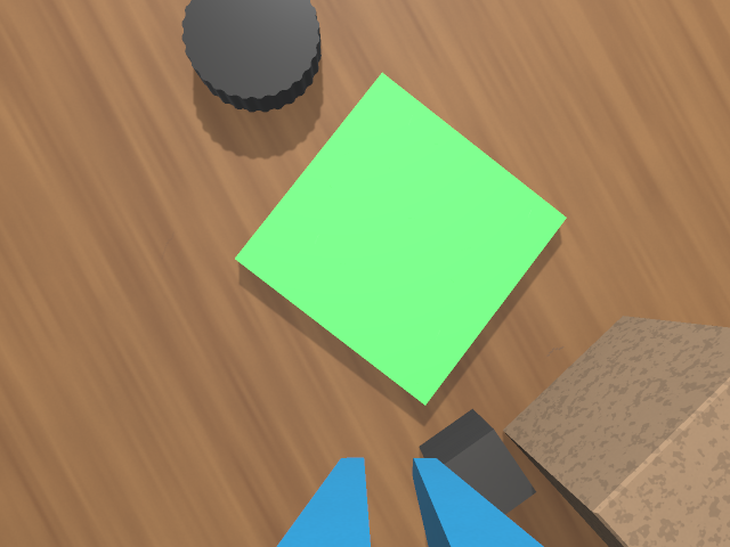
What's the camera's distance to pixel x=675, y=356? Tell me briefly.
In camera coordinates, pixel x=675, y=356 has a depth of 5.5 in.
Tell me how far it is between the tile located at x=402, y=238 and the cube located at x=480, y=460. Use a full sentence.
The distance separating the tile located at x=402, y=238 and the cube located at x=480, y=460 is roughly 3.2 in.
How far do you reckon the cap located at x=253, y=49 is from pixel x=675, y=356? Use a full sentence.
A string stretched from the cap located at x=253, y=49 to pixel x=675, y=356 would measure 6.8 in.
